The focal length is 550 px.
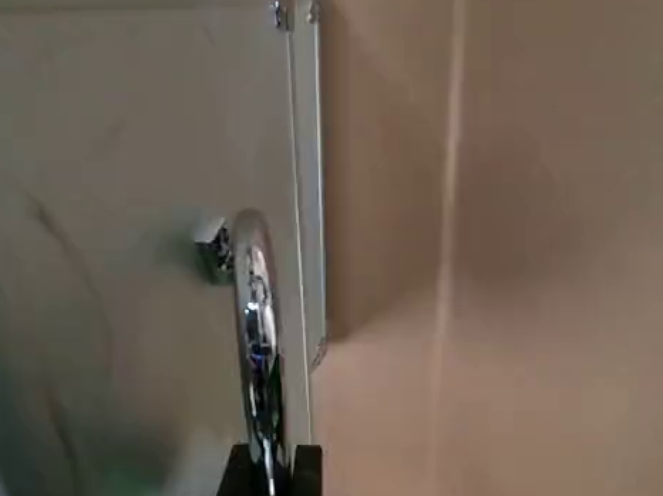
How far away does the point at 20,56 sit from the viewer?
3.93 inches

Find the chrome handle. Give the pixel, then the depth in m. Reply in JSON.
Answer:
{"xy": [256, 346], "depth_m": 0.134}

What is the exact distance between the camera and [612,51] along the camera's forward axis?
27.0 cm

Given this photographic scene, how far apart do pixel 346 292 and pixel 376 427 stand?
0.389 feet

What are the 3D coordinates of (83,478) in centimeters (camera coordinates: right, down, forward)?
(-5.7, 5.3, 12.1)

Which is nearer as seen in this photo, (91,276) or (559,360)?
(91,276)

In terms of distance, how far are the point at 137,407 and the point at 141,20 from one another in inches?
3.89

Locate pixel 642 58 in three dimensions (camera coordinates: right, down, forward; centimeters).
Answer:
(14.6, -8.9, 26.7)

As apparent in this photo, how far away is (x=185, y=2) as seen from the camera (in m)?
0.162

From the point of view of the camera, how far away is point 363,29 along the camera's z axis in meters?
0.308

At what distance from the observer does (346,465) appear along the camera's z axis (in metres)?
0.454

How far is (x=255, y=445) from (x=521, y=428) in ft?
0.958

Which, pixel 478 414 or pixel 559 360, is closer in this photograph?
pixel 559 360

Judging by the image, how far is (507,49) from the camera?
11.27 inches

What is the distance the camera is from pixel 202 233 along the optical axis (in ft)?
0.574

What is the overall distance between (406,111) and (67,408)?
0.826 ft

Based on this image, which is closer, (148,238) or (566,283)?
(148,238)

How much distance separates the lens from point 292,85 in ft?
0.914
